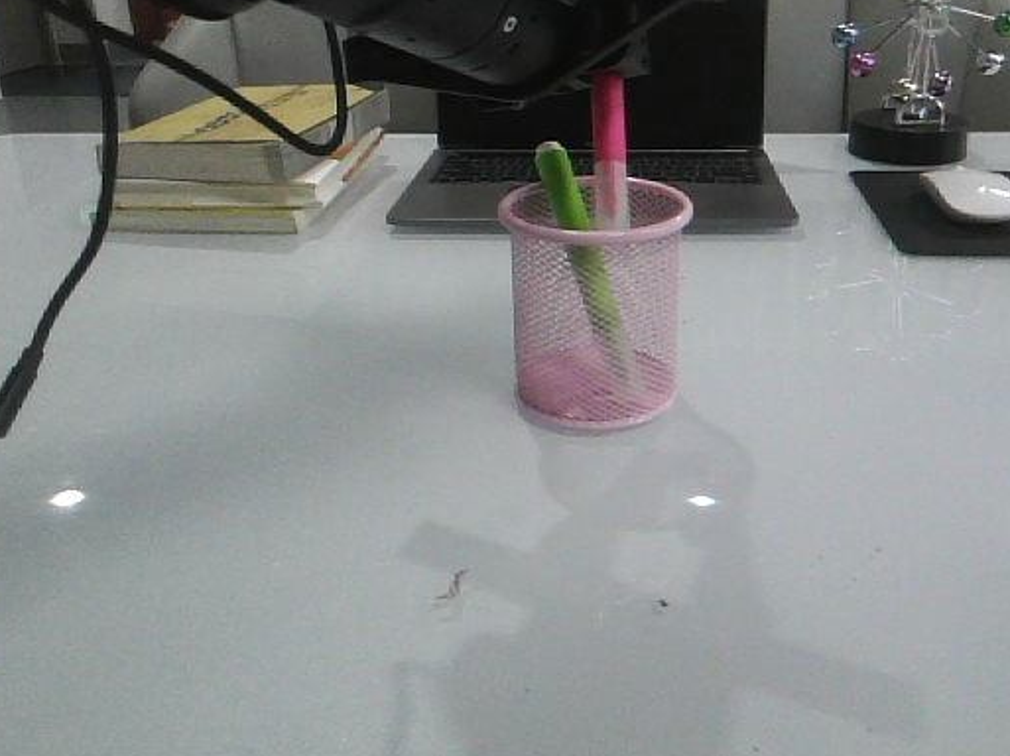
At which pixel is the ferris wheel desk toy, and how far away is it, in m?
(896, 48), 1.120 m
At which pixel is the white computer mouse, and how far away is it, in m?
(971, 195), 0.706 m
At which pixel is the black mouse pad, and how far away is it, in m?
(916, 213), 0.738 m
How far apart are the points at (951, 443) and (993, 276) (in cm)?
22.9
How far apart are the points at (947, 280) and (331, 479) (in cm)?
41.0
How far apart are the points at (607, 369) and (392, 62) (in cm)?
16.1
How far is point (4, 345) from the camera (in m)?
0.545
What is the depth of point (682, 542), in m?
0.382
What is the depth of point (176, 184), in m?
0.710
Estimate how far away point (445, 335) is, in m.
0.558
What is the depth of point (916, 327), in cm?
56.5
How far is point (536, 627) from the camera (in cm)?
34.0
